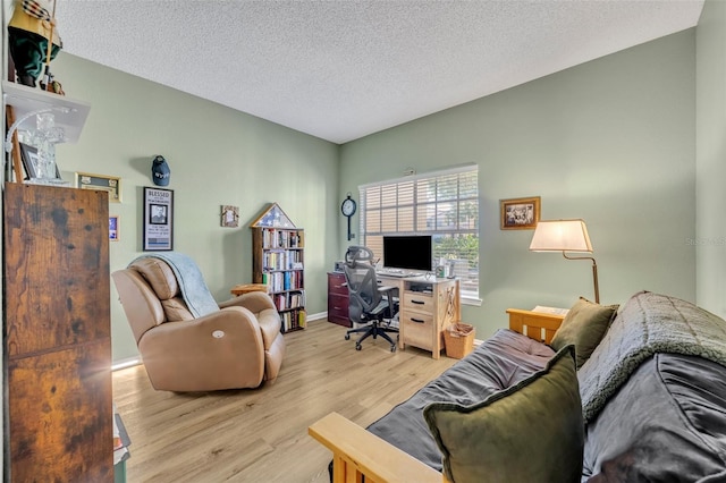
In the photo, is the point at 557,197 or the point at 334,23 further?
the point at 557,197

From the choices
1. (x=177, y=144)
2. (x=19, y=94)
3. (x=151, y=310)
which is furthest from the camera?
(x=177, y=144)

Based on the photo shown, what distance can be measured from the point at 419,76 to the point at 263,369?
2.88 metres

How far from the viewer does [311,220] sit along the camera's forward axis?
4.37m

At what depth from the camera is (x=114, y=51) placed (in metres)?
2.45

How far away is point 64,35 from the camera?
7.43ft

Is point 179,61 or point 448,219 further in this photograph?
point 448,219

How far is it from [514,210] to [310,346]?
8.44 ft

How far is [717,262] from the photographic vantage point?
167 centimetres

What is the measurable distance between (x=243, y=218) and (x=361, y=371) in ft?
7.51

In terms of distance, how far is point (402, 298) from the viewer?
3180 millimetres

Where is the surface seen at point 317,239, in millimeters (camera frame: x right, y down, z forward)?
(-690, -26, 4426)

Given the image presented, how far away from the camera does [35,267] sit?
84cm

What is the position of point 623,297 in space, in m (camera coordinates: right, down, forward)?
(2.16, 0.47, 2.44)

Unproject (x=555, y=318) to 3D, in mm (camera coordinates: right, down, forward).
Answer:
(1334, 531, 2043)

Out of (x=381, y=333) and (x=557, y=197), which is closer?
(x=557, y=197)

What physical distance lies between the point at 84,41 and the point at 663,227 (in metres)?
4.74

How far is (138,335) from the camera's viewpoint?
2.16 metres

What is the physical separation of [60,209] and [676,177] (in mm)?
3540

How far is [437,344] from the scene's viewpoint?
290 centimetres

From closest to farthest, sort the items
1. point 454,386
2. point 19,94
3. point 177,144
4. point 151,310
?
1. point 19,94
2. point 454,386
3. point 151,310
4. point 177,144

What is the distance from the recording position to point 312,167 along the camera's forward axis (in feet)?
14.4

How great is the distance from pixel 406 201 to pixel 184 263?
2.67 metres
